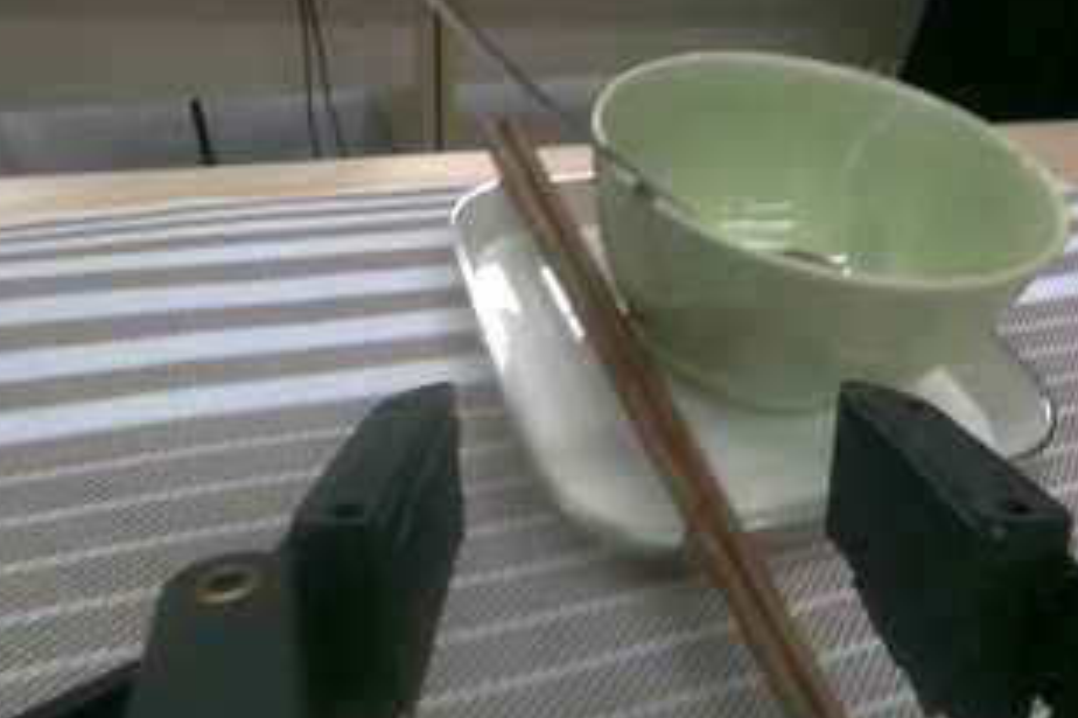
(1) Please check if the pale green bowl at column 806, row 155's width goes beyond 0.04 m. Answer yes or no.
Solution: yes
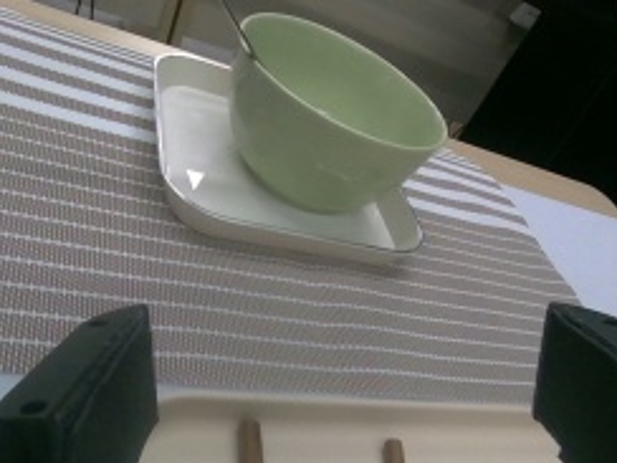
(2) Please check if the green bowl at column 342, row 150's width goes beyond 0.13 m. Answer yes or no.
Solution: no
